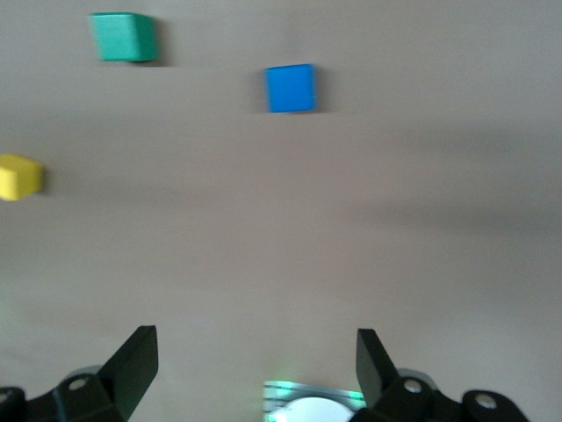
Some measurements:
Counting only the direction the gripper points, the block near (124, 34) is ahead of the jaw tips by 9 inches.
In the tool frame, the up-or-down offset from the tool line to the block near (124, 34) is 9 inches up.
Centering the tool tip on the block near (124, 34) calls for a sideways translation of 6 inches to the left.
